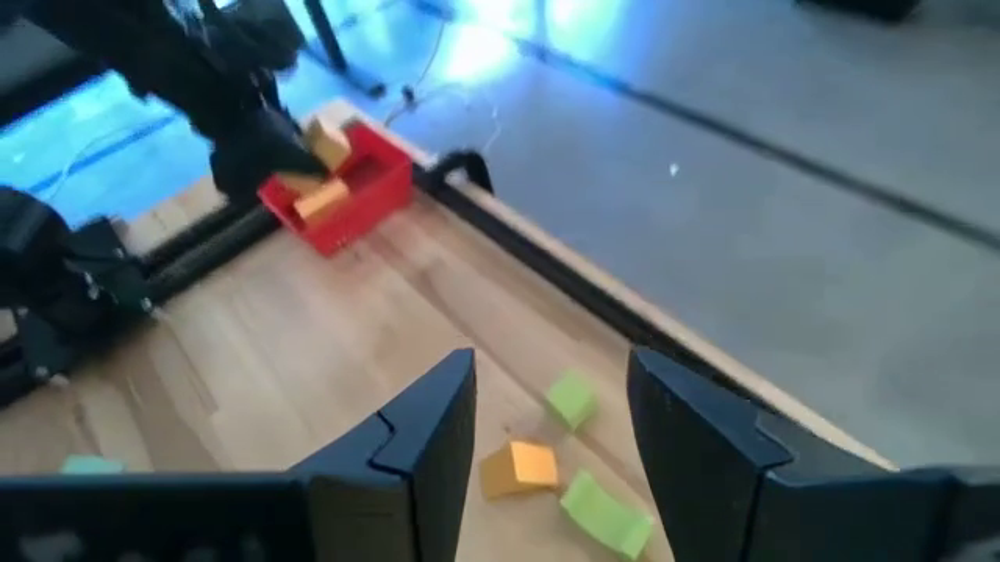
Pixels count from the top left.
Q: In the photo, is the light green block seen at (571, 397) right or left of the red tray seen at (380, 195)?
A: right
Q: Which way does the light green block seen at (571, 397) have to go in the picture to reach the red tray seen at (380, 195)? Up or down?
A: up
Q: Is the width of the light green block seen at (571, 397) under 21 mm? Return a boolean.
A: False
